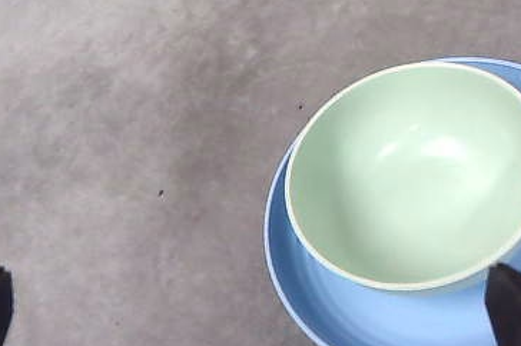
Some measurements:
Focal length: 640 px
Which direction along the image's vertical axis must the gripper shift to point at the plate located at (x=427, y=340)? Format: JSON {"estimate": "down"}
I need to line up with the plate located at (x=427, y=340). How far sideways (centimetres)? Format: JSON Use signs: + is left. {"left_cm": -9.1}
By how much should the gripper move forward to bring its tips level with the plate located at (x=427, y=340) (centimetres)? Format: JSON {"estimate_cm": 16.8}
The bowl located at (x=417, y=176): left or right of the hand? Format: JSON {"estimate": "right"}
